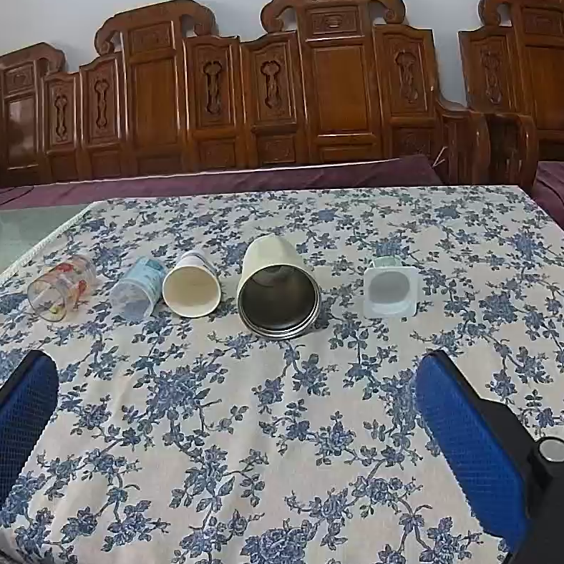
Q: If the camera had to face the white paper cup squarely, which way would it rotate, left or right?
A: Left.
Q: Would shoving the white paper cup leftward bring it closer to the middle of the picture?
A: No.
